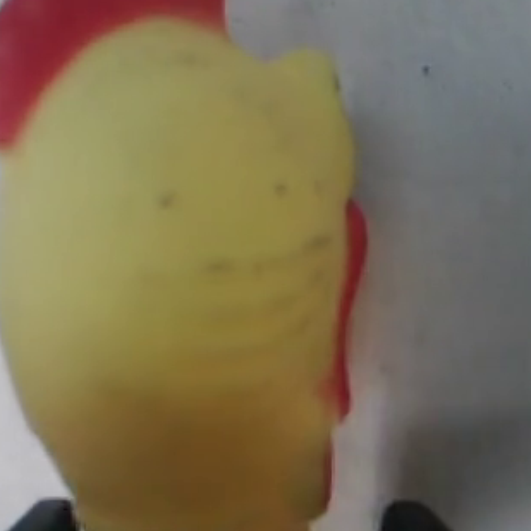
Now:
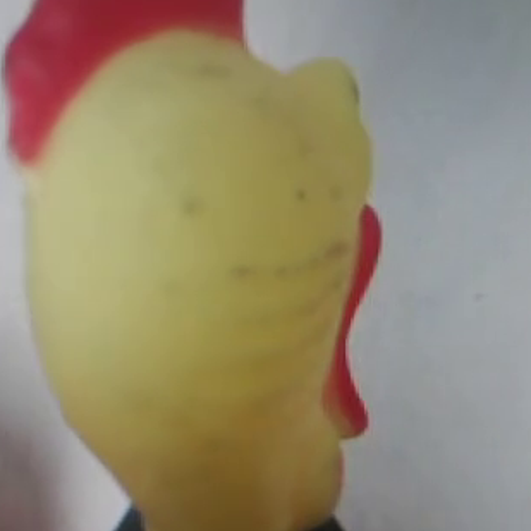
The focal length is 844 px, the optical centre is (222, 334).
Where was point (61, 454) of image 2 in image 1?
out of view
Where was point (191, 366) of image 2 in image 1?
moved
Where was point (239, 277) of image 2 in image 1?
moved
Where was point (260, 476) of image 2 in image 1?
moved
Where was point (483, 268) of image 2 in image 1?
[418, 17]
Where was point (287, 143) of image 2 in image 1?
moved
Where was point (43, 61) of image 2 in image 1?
moved
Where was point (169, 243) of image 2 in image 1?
moved
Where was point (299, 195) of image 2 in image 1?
moved
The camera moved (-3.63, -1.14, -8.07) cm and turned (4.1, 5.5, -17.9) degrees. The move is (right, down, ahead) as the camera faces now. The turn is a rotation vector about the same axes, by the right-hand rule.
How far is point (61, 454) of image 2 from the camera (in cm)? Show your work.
Match in image 1: out of view, so can't triangulate
Depth ≈ 23.7 cm
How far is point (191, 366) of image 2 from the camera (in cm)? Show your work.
Match in image 1: it moved, so can't triangulate
Depth ≈ 8.6 cm
